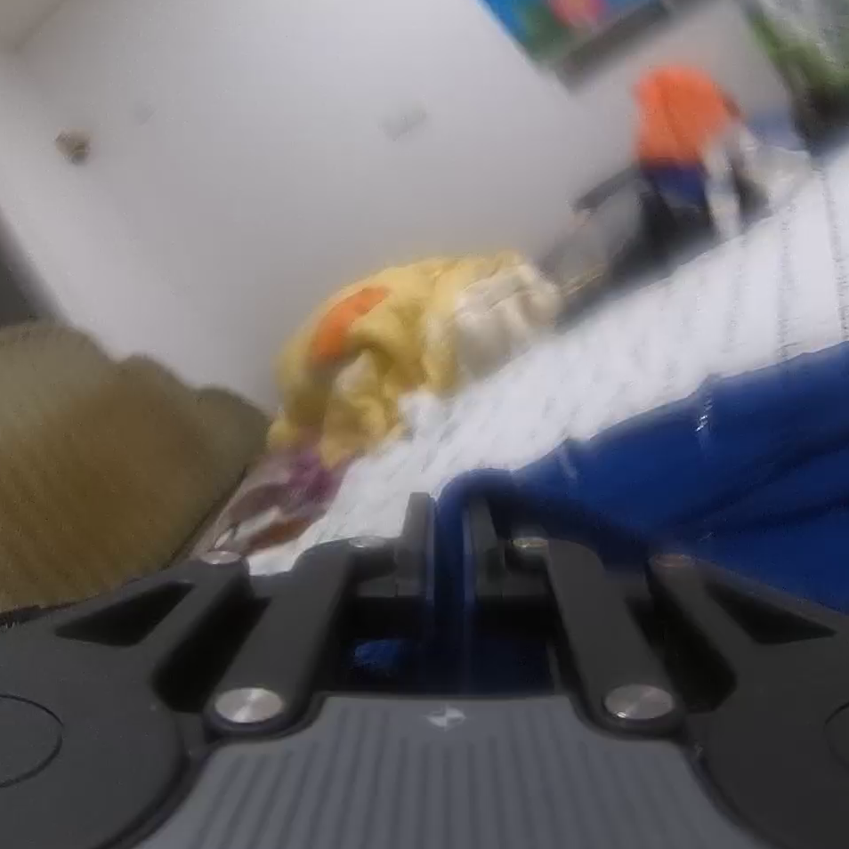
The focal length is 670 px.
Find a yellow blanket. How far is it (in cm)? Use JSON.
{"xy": [377, 341], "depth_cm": 127.3}
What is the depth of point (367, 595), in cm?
8.7
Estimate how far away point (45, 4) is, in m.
2.194
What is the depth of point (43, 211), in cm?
206.2
